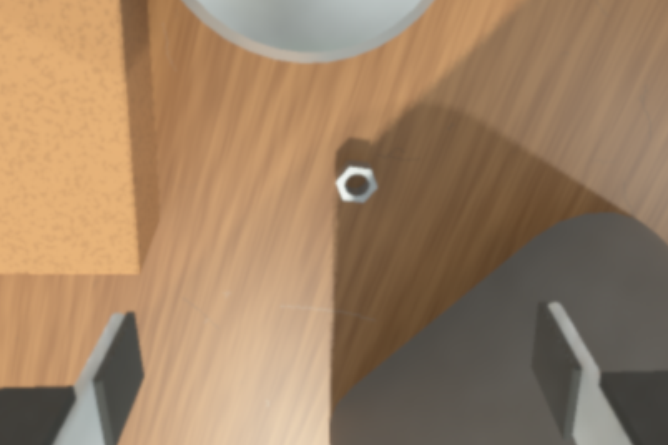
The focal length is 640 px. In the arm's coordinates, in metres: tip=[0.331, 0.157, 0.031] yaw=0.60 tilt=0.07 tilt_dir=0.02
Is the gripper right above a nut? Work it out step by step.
Nut: pixel (356, 191)
Going straight down, the gripper lands at: (318, 168)
Error right in the image ≈ 0.012 m
Error up in the image ≈ -0.008 m
Image right, in the arm's axes = (cos(yaw), sin(yaw)) = (cos(0.60), sin(0.60)) = (0.825, 0.565)
Image up, in the arm's axes = (-sin(yaw), cos(yaw)) = (-0.565, 0.825)
Move = error right × image right + error up × image up = 0.012 × (0.825, 0.565) + (-0.008) × (-0.565, 0.825) = (0.014, 0.000) m
Target = tip + move = (0.331, 0.157) + (0.014, 0.000) = (0.345, 0.157) m
Length of the move = √(0.014² + 0.000²) = 0.014 m
Lined up (within 0.02 m)? 0.014 < 0.02, so yes
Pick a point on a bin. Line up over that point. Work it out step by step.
Bin: pixel (497, 439)
Going straight down, the gripper lands at: (318, 168)
Error right in the image ≈ 0.049 m
Error up in the image ≈ -0.064 m
Image right, in the arm's axes = (cos(yaw), sin(yaw)) = (cos(0.60), sin(0.60)) = (0.825, 0.565)
Image up, in the arm's axes = (-sin(yaw), cos(yaw)) = (-0.565, 0.825)
Move = error right × image right + error up × image up = 0.049 × (0.825, 0.565) + (-0.064) × (-0.565, 0.825) = (0.077, -0.025) m
Target = tip + move = (0.331, 0.157) + (0.077, -0.025) = (0.408, 0.132) m
Length of the move = √(0.077² + (-0.025)²) = 0.081 m
Lined up already (within 0.02 m)? 0.081 ≥ 0.02, so no
